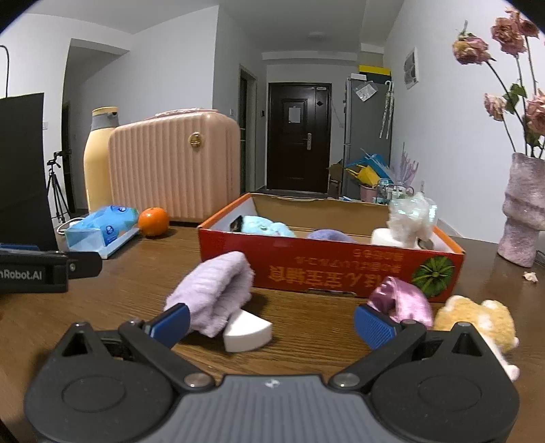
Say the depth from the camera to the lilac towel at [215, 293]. 20.6 cm
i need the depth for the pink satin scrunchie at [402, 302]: 19.4 cm
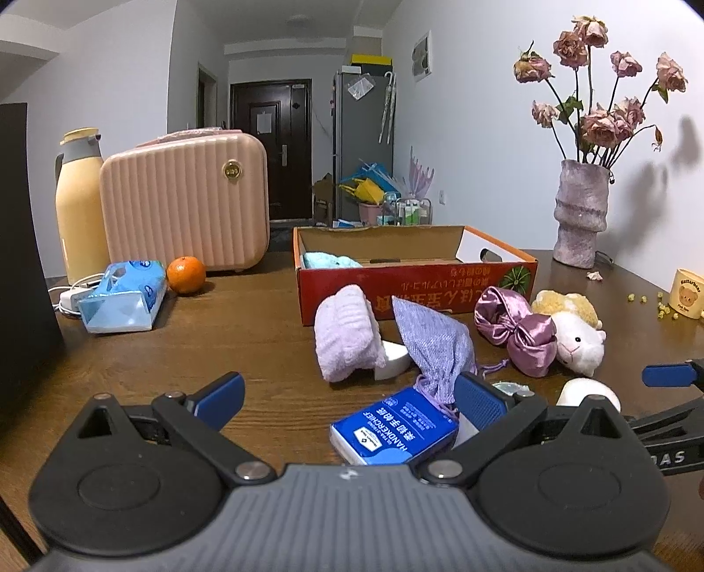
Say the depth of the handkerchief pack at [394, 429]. 20.3 cm
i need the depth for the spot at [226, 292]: 47.4 cm
